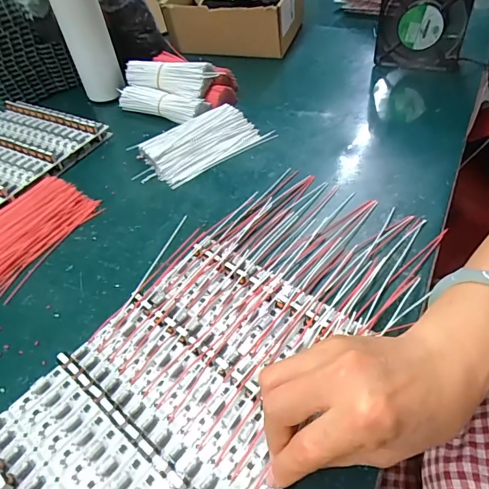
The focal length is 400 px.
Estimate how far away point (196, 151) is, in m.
0.507
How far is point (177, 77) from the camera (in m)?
0.568
